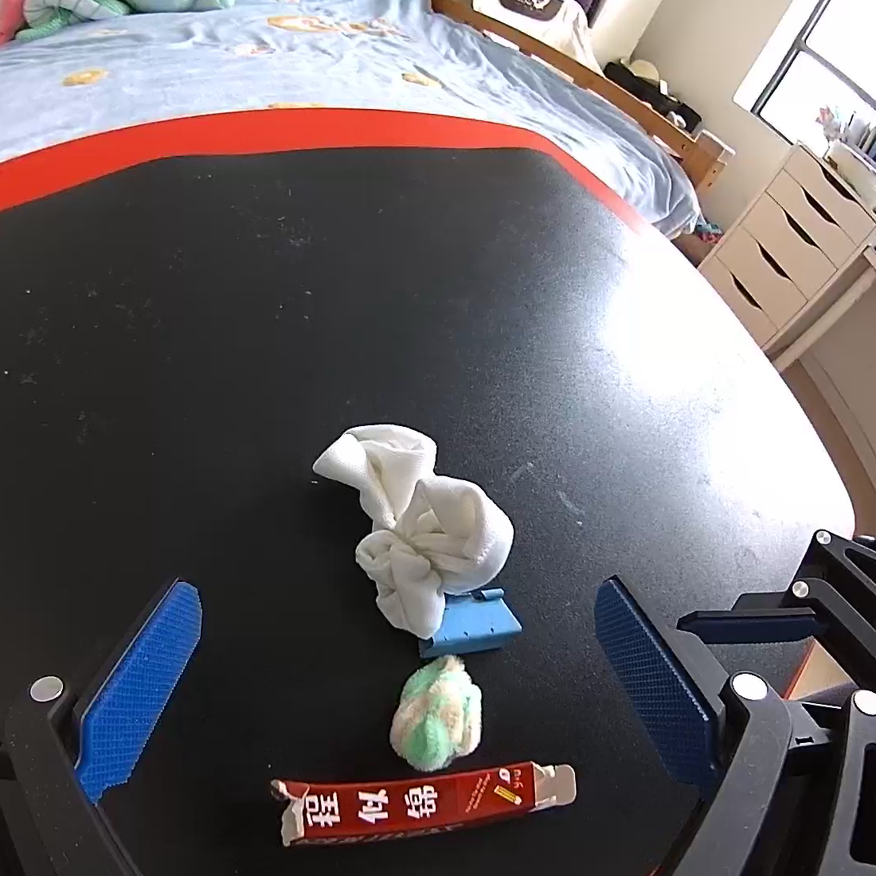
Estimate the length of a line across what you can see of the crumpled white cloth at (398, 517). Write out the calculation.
Actual size ≈ 5.9 cm
Endpoints: (331, 445), (469, 592)
Size in pixels = √((469 - 331)² + (592 - 445)²) = 202 px
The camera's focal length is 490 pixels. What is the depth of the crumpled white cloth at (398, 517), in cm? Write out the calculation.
Distance = focal length × actual size / size in pixels = 490 × 5.9 / 202 = 14.3 cm
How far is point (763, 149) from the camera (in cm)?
127.2
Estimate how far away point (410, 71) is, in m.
0.645
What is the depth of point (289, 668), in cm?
13.7
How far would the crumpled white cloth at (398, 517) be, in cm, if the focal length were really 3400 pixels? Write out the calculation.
Distance = focal length × actual size / size in pixels = 3400 × 5.9 / 202 = 99.3 cm
